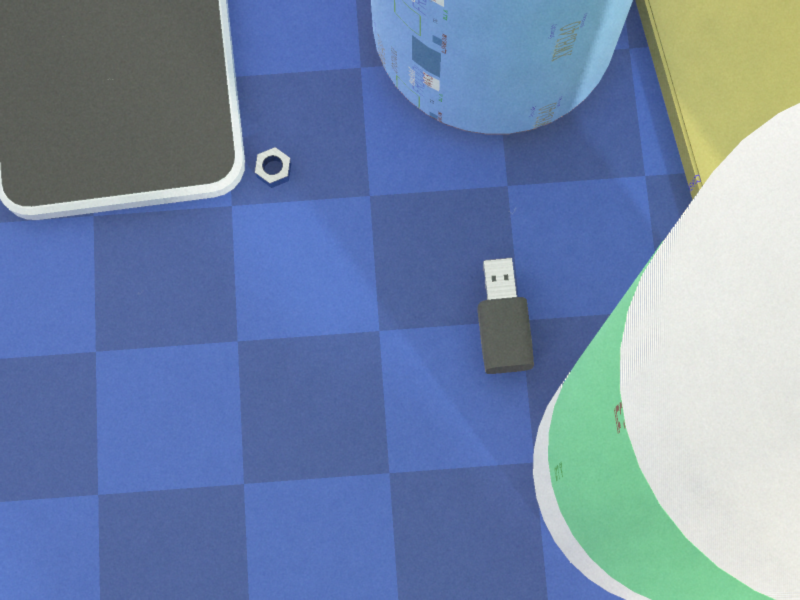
Check whether the distance from the camera to the plug at x=504, y=321 exceeds 65 cm. Yes or no?

no

Which one is closer to the lens, the spot at x=71, y=154 or the spot at x=569, y=383, in this image?

the spot at x=569, y=383

Please compute the straight-line distance between the spot at x=71, y=154 and the plug at x=504, y=321. A rough figure will do.

14 cm

What distance is the spot at x=593, y=20 from the camera at? A rough figure will do.

31 cm

The nut at x=268, y=158: less than 80 cm from camera? Yes or no?

yes

Where along the depth axis is the spot at x=563, y=80, counting from the camera? A rough figure will do.

34 cm

Can you tell how far the spot at x=508, y=514 is from the camera? A rough figure will do.

35 cm

What's the range from the camera to the spot at x=369, y=18? A rough figure will do.

38 cm

